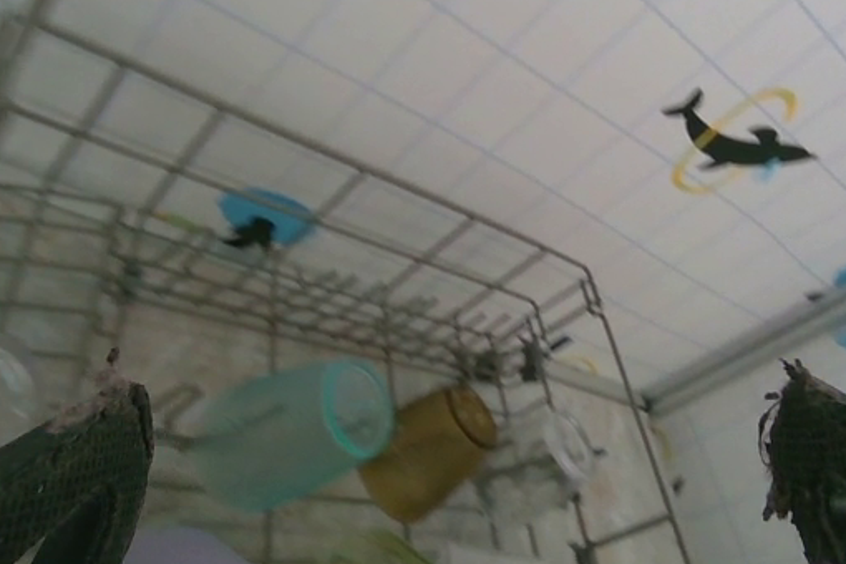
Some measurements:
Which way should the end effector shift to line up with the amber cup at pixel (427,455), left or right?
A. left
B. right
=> A. left
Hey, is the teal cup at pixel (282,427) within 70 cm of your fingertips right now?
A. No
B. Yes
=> B. Yes
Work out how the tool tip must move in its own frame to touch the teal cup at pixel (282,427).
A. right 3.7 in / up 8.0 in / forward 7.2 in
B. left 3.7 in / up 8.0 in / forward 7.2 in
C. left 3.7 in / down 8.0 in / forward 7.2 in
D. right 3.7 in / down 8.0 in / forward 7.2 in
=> C. left 3.7 in / down 8.0 in / forward 7.2 in
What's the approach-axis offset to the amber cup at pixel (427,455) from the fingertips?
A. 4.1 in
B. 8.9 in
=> B. 8.9 in
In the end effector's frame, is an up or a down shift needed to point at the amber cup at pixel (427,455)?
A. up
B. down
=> B. down
